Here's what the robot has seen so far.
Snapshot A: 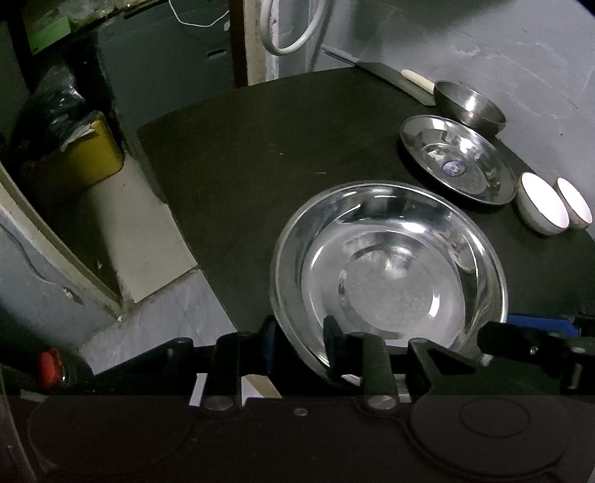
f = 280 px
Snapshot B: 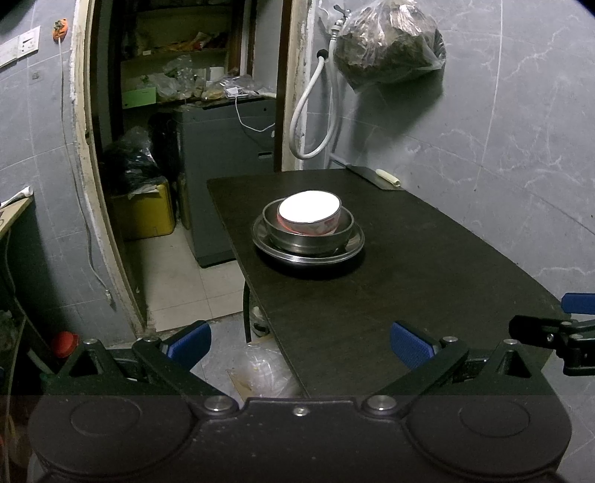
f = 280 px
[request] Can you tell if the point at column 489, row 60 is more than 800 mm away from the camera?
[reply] no
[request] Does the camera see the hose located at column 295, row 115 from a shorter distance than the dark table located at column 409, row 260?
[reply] no
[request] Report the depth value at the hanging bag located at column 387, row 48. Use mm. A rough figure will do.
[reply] approximately 454 mm
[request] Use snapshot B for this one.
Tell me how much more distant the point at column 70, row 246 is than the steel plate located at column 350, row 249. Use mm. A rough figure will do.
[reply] approximately 343 mm
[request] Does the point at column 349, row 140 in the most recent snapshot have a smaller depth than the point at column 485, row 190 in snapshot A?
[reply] no
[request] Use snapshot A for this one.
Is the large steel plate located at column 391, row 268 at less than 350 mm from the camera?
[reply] yes
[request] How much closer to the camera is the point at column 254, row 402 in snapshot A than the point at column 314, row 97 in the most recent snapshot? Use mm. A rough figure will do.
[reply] 813 mm
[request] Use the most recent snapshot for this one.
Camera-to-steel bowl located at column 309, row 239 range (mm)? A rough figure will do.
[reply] approximately 352 mm
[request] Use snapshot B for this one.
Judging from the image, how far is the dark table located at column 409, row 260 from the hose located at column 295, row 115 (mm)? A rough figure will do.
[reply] approximately 583 mm
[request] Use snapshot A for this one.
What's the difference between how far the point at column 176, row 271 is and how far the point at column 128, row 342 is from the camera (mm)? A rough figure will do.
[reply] approximately 171 mm
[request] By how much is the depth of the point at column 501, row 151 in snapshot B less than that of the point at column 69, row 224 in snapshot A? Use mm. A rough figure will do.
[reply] 688 mm
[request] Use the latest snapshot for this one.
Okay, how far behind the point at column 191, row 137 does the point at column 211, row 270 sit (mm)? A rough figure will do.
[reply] approximately 440 mm
